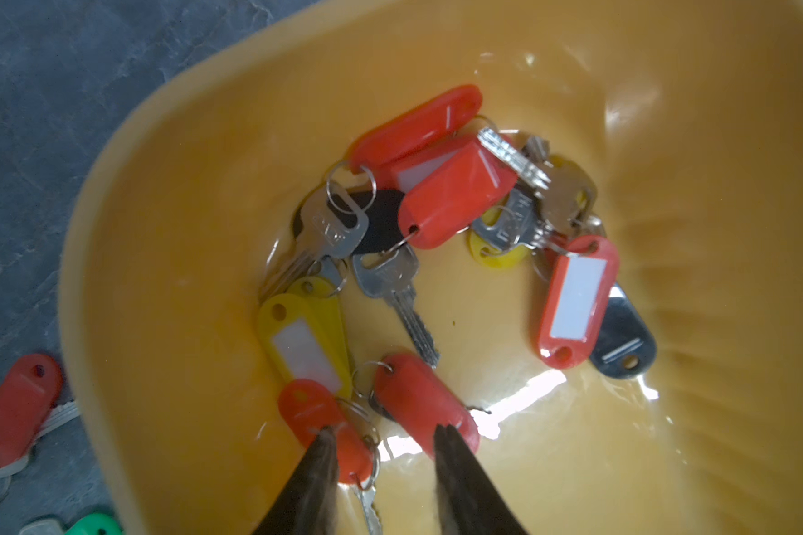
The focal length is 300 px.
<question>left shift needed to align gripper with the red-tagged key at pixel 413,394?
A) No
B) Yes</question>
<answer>A)</answer>
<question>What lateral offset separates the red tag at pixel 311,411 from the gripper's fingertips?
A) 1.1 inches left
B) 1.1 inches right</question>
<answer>A)</answer>
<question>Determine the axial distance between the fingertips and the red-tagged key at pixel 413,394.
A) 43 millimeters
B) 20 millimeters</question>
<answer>B)</answer>
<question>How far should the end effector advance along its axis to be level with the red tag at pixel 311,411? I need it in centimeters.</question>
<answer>1.6 centimeters</answer>
